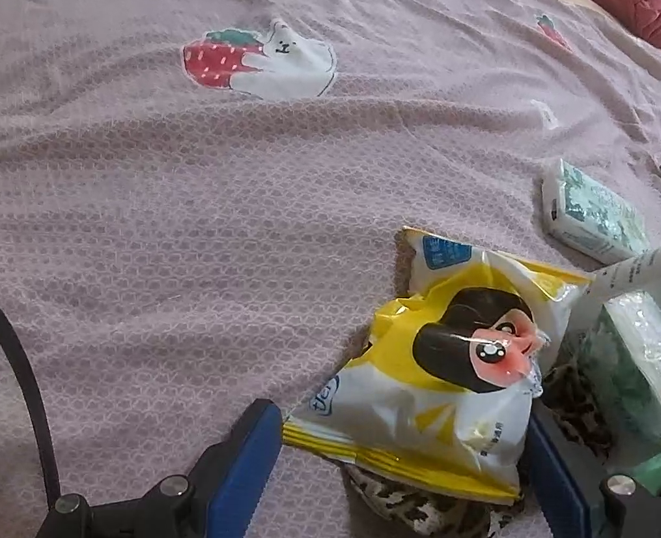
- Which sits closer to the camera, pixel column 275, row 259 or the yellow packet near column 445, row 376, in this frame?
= yellow packet near column 445, row 376
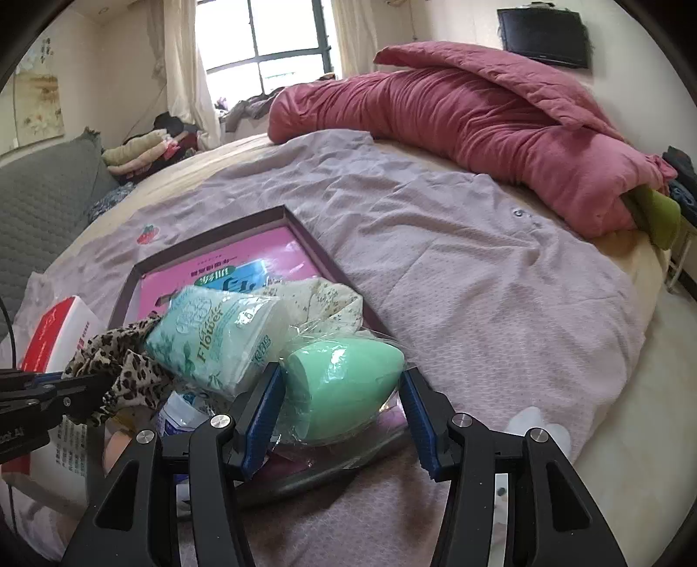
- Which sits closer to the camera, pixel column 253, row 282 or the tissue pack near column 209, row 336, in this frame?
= tissue pack near column 209, row 336
